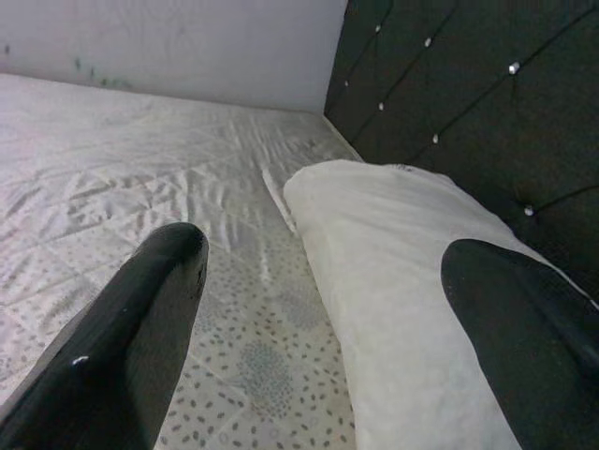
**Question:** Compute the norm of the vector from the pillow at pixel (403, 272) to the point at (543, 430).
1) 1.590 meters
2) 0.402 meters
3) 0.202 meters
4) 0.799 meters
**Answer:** 2) 0.402 meters

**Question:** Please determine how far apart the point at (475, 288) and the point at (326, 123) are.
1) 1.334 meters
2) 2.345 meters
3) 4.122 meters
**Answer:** 1) 1.334 meters

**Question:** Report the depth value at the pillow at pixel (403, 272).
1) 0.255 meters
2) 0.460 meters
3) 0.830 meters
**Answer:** 2) 0.460 meters

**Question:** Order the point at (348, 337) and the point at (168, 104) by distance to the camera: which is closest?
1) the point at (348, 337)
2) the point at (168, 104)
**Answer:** 1) the point at (348, 337)

